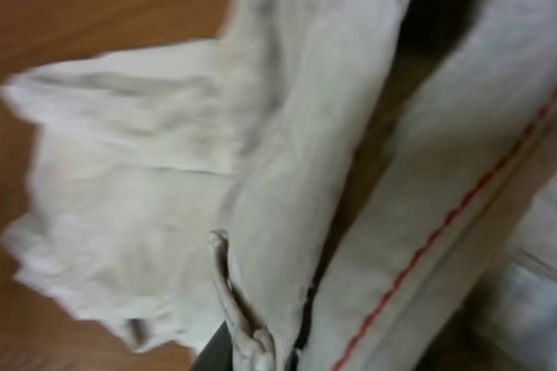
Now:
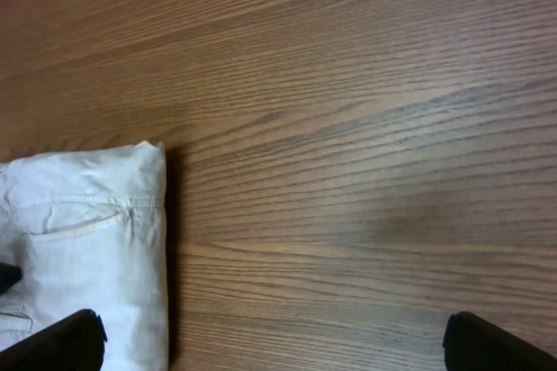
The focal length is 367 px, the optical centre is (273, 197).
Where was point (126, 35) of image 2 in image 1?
[57, 26]
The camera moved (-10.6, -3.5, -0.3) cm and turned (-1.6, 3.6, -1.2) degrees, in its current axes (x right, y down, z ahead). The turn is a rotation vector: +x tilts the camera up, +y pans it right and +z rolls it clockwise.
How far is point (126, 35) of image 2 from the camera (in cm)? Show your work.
Match in image 1: (57, 26)
Lens distortion: small
Corrected for the turn = (57, 26) rotated by (1.6, -3.6, 1.2) degrees = (25, 1)
Disparity in x = 25 - 126 = -101 px
Pixels from centre = 25 - 273 = -248 px
Depth = (focal length * move right - pixels from centre * move ahead) / disparity = (367 * (-10.6) - (-248) * (-0.3)) / (-101) = (-3890.2 - 74.4) / (-101) = -3964.6 / (-101) = 39.3 cm
